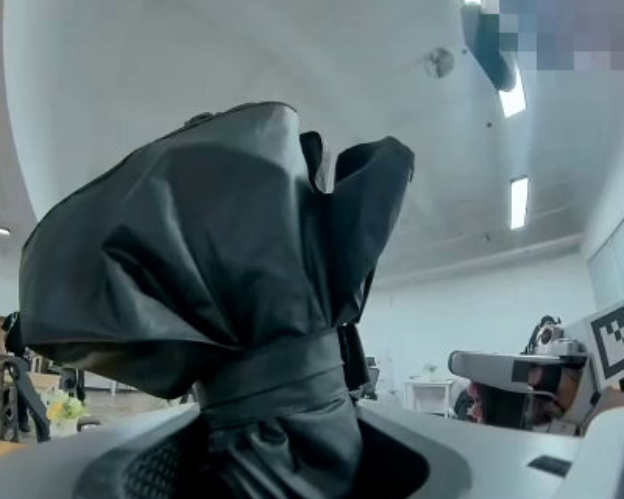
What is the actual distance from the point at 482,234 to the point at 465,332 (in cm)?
182.5

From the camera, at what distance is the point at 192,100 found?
7.107ft

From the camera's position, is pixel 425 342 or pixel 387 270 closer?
pixel 425 342

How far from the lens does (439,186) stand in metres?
3.666

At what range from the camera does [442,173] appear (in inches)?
135.70

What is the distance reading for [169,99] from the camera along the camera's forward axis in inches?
81.17

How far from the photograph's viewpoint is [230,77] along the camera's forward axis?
6.753 feet

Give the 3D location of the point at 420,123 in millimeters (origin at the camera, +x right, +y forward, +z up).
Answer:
(1345, 2755, 1545)

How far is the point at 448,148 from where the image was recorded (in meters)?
3.052

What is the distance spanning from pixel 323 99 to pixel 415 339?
4.261m

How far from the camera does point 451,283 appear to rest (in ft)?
14.183

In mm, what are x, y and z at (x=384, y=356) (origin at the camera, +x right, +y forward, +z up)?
(1562, 4545, -2145)

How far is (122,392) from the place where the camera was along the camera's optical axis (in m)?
3.572

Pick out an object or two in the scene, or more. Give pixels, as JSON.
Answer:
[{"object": "strapped umbrella", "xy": [234, 303]}]

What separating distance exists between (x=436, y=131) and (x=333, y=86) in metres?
1.423

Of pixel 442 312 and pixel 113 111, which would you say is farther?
pixel 442 312

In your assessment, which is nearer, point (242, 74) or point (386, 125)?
point (242, 74)

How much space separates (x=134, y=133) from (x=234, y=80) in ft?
4.444
